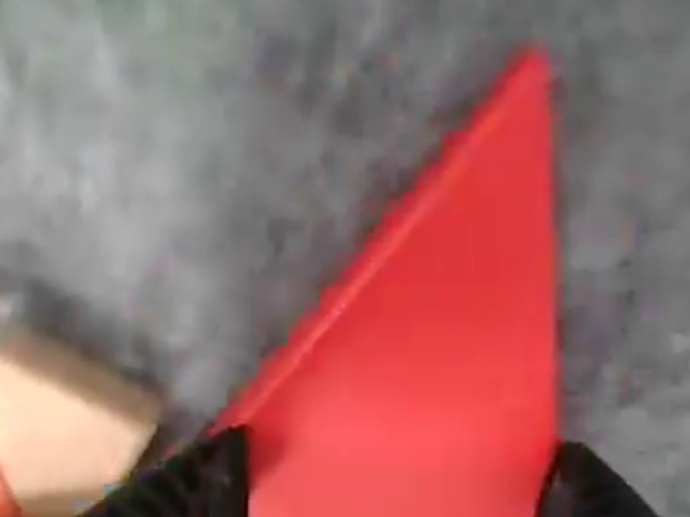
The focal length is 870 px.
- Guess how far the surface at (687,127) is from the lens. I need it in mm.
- 108mm
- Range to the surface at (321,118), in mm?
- 106mm
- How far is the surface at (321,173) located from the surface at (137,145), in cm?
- 2.3cm
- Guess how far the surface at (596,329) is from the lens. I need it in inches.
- 4.7in
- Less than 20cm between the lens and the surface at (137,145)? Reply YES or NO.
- YES
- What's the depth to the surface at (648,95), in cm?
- 10.6cm
